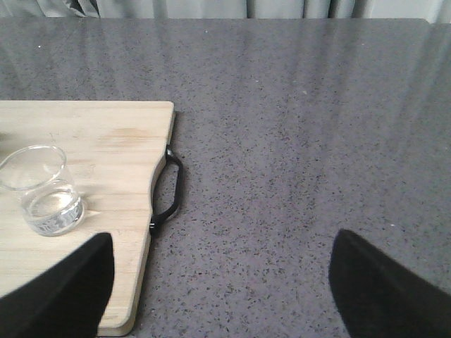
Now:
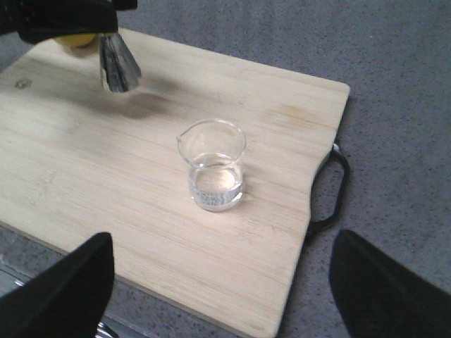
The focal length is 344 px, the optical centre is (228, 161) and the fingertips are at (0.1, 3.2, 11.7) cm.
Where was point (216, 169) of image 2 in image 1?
[51, 195]
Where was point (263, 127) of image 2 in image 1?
[99, 151]
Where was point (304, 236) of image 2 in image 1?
[148, 228]
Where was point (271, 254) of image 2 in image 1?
[118, 252]
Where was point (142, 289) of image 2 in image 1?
out of view
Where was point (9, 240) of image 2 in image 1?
out of view
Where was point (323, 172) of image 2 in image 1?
[163, 175]
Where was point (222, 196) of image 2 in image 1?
[61, 217]
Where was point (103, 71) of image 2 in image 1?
out of view
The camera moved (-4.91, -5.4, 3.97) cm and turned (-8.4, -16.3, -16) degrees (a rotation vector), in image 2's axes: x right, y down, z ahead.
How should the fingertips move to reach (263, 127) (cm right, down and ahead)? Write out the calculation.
Match in image 1: (99, 151)
Lens distortion: small
Corrected for the turn = (99, 151) rotated by (8.4, 16.3, 16) degrees = (214, 82)
Parallax in x = 214 - 263 = -49 px
Pixels from centre = 214 - 228 = -14 px
Depth = (focal length * move right - pixels from centre * move ahead) / parallax = (344 * (-4.91) - (-14) * 3.97) / (-49) = (-1689.04 - (-55.58)) / (-49) = -1633.46 / (-49) = 33.3 cm
Right of the camera = (x - centre x) * depth / focal length = (263 - 228) * 33.3 / 344 = 3.4 cm
Down from the camera = (y - centre y) * depth / focal length = (127 - 161) * 33.3 / 344 = -3.3 cm
From the fingertips = (right, down, depth) - fingertips = (3.4, -3.3, 33.3) - (0.1, 3.2, 11.7) = (3.3, -6.5, 21.6) cm
Would closing now pinch that exact spot? no
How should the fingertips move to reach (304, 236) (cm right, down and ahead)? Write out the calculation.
Match in image 1: (148, 228)
Lens distortion: small
Corrected for the turn = (148, 228) rotated by (8.4, 16.3, 16) degrees = (239, 166)
Parallax in y = 166 - 236 = -70 px
Pixels from centre = 166 - 161 = 5 px
Depth = (focal length * move down - pixels from centre * move ahead) / parallax = (344 * (-5.4) - 5 * 3.97) / (-70) = (-1857.6 - 19.85) / (-70) = -1877.45 / (-70) = 26.8 cm
Right of the camera = (x - centre x) * depth / focal length = (304 - 228) * 26.8 / 344 = 5.9 cm
Down from the camera = (y - centre y) * depth / focal length = (236 - 161) * 26.8 / 344 = 5.8 cm
From the fingertips = (right, down, depth) - fingertips = (5.9, 5.8, 26.8) - (0.1, 3.2, 11.7) = (5.8, 2.6, 15.1) cm
Would closing now pinch that exact spot? no
